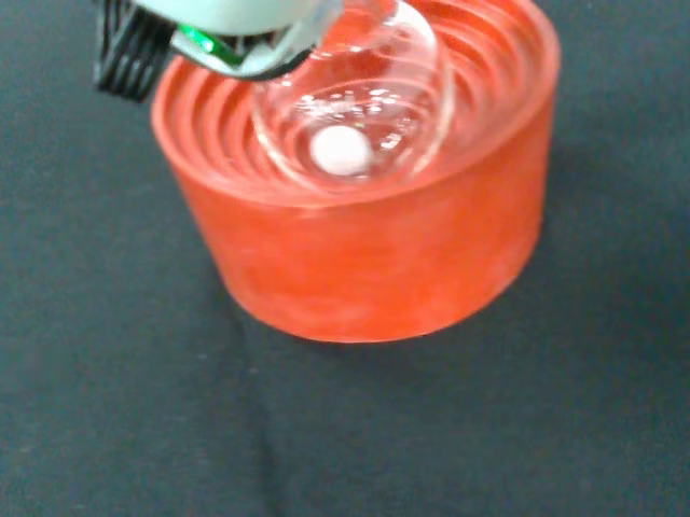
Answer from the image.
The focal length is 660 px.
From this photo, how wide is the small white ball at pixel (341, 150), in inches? About 0.6 inches, judging by the image.
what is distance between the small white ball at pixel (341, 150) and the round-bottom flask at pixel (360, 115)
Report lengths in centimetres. Looks like 1.0 centimetres.
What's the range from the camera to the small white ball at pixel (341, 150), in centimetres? Close to 14.7 centimetres.
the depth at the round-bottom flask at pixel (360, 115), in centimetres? About 15.0 centimetres from the camera.
